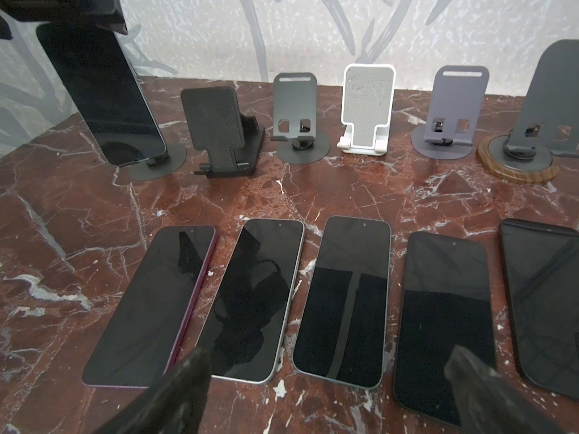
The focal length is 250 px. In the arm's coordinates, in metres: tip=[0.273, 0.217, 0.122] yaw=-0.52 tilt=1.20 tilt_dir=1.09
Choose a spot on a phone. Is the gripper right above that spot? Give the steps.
Phone: pixel (100, 94)
Where the gripper would land: (340, 403)
Gap right in the image: about -0.264 m
Gap up in the image: about 0.274 m
Image right, in the arm's axes = (cos(yaw), sin(yaw)) = (cos(-0.52), sin(-0.52)) = (0.868, -0.497)
Image up, in the arm's axes = (-sin(yaw), cos(yaw)) = (0.497, 0.868)
Move = gap right * image right + gap up * image up = -0.264 * (0.868, -0.497) + 0.274 * (0.497, 0.868) = (-0.093, 0.369) m
Goal = tip + move = (0.273, 0.217) + (-0.093, 0.369) = (0.180, 0.586) m
Length of the move = sqrt((-0.093)^2 + 0.369^2) = 0.381 m
Lined up (within 0.02 m)? 0.381 >= 0.02, so no
